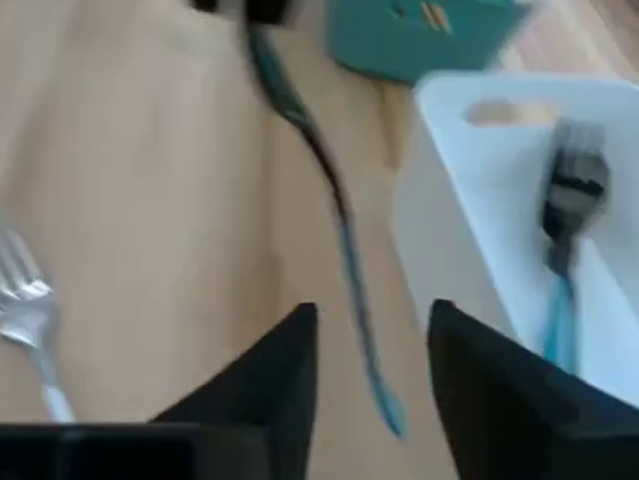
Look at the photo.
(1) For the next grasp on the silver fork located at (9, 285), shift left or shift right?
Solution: left
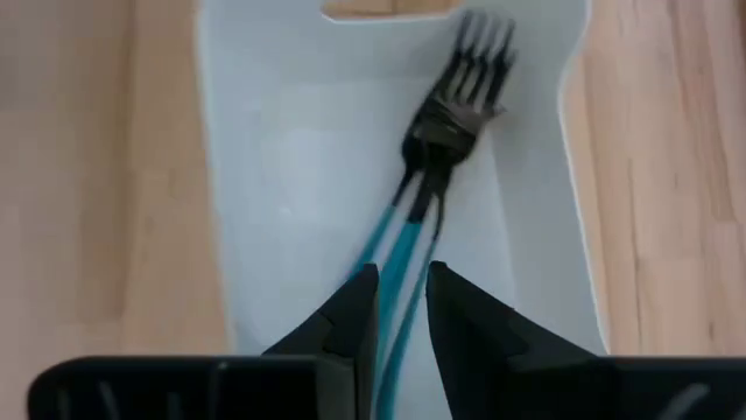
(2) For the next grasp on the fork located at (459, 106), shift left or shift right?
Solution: right
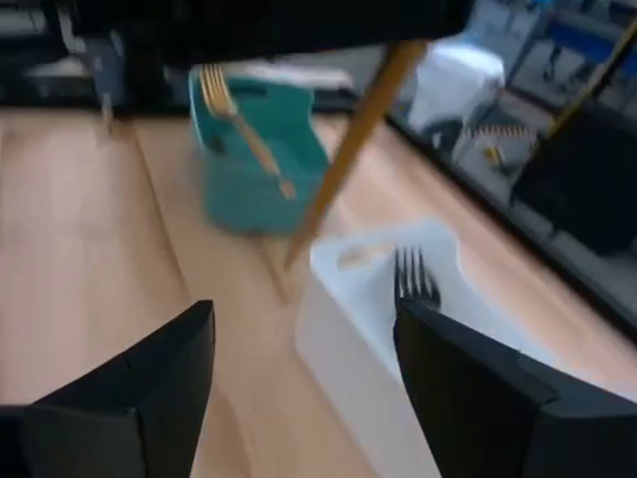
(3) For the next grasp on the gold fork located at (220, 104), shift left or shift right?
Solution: left
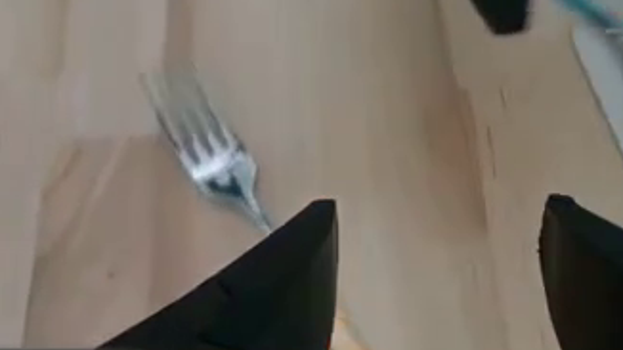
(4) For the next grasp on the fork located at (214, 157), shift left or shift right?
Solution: left
